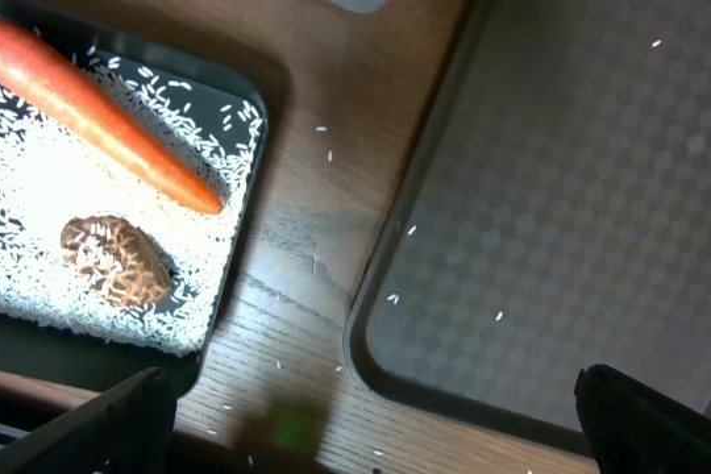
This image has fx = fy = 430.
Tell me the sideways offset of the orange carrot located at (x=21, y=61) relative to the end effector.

Left by 173 mm

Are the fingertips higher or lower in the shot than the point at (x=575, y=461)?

Higher

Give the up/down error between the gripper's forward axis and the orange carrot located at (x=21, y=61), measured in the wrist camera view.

Up by 59 mm

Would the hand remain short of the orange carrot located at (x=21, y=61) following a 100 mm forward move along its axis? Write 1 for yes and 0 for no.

1

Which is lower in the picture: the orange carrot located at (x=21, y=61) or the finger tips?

The finger tips

